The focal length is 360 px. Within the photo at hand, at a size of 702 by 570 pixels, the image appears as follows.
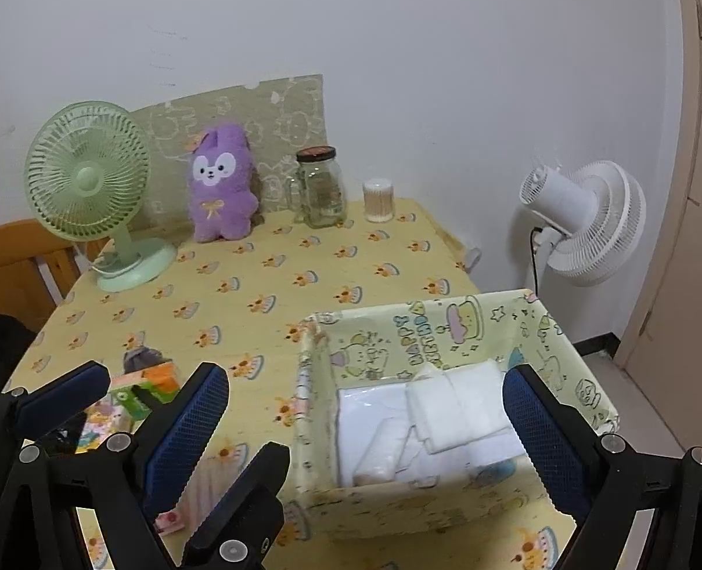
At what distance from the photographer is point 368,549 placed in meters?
0.206

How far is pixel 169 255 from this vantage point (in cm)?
60.6

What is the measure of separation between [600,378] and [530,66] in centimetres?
114.4

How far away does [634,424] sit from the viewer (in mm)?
902

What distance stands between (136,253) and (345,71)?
53.0 cm

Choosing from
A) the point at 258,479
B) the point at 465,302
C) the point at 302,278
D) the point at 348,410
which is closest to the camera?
the point at 258,479

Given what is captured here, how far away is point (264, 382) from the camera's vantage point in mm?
354

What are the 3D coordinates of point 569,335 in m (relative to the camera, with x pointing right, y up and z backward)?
(0.777, -0.189, -1.102)

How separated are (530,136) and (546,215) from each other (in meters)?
0.218

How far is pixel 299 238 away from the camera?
2.062ft

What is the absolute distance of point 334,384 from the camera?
30.9 centimetres

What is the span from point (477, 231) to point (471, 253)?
5.8 centimetres

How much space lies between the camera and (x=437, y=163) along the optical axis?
727 millimetres

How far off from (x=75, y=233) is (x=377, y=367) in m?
0.489

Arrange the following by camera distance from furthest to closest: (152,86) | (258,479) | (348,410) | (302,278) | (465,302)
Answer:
(152,86), (302,278), (348,410), (465,302), (258,479)

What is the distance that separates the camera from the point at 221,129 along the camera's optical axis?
0.618m

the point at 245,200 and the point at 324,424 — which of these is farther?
the point at 245,200

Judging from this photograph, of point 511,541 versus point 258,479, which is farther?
point 511,541

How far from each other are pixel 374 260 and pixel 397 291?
0.288ft

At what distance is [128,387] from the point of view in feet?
0.928

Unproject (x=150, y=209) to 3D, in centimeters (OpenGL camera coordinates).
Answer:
(-45.4, 16.5, -70.6)

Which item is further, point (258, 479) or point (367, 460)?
point (367, 460)

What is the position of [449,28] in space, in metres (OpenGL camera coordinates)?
(0.195, 0.515, -0.565)
